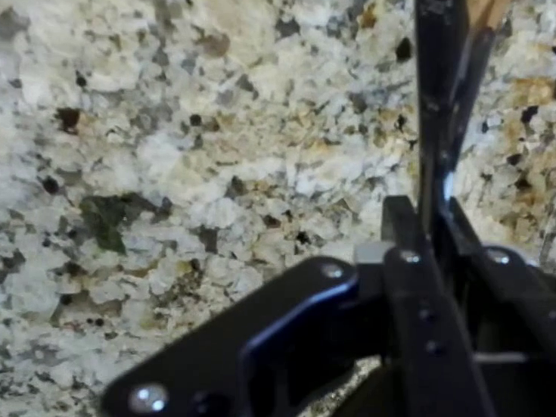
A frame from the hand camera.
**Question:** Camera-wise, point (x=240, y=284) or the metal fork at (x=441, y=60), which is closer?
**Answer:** the metal fork at (x=441, y=60)

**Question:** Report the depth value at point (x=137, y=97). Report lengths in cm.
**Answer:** 21.1 cm

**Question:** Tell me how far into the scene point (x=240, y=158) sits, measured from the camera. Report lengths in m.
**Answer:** 0.222 m

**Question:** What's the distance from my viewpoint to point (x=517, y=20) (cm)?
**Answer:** 20.1 cm

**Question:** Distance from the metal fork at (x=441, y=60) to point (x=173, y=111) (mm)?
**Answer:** 115 mm

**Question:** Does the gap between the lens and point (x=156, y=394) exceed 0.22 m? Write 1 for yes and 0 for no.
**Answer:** 0

